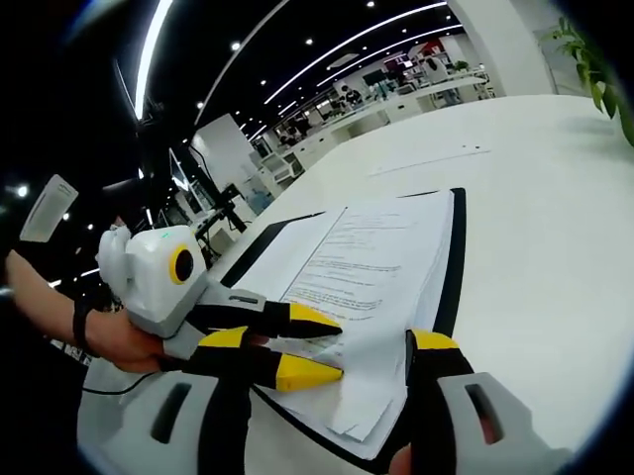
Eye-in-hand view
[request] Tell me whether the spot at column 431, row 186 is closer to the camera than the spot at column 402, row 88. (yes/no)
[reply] yes
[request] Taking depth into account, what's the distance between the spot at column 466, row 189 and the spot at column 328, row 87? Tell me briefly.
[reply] approx 631.2 cm
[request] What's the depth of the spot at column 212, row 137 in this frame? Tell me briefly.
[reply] About 376.8 cm.
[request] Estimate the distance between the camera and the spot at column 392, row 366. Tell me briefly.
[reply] Close to 12.3 cm.
